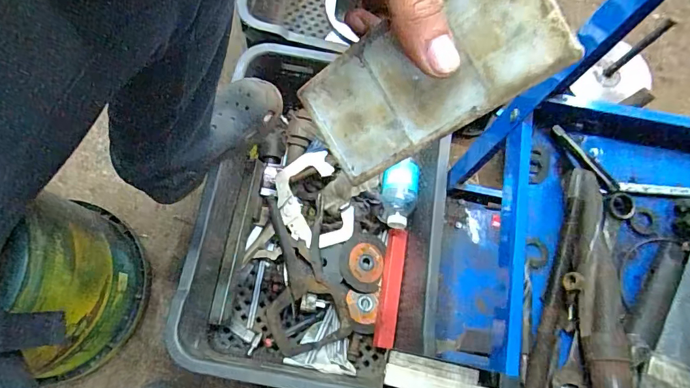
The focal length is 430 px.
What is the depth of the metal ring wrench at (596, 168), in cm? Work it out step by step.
Opposite edges: (559, 125), (628, 219)
Real size across the view: about 12.8 cm
Apparent size = sqrt((628 - 559)^2 + (219 - 125)^2) = 117 px
Distance from the camera = focal length * real size / apparent size = 430 * 12.8 / 117 = 47.0 cm
